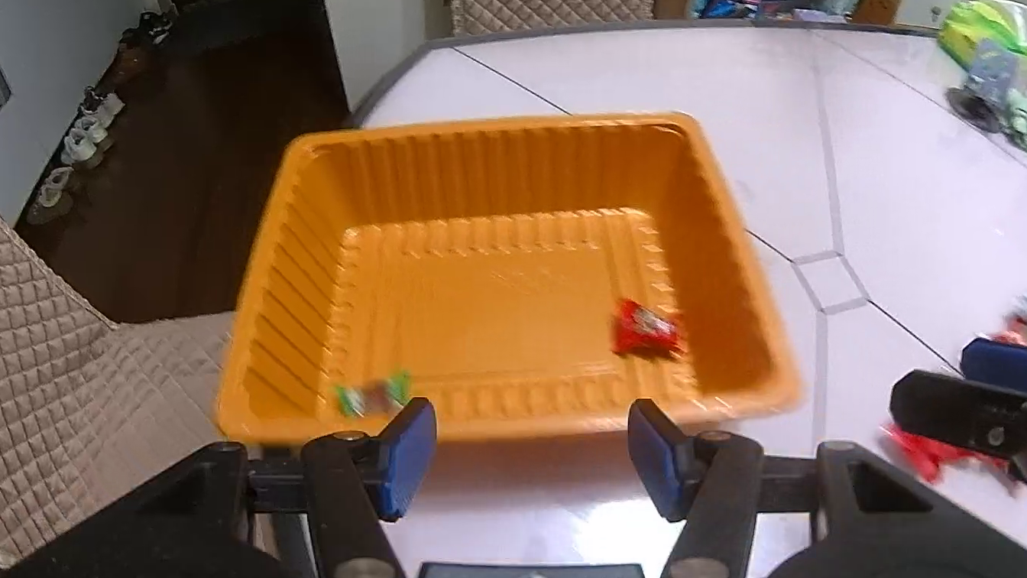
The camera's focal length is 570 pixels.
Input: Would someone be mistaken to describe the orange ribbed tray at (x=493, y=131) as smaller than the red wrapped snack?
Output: yes
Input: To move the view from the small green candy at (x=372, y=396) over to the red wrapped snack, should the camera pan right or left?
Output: right
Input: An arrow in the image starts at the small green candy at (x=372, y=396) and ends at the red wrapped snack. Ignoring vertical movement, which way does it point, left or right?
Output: right
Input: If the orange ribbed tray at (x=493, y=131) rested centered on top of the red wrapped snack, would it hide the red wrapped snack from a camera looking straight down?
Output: yes
